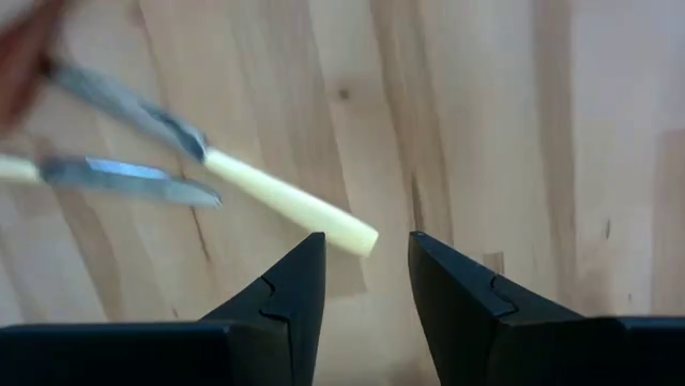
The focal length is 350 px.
The cream handle located at (x=350, y=234) lies roughly 3.6 in from the fingertips.
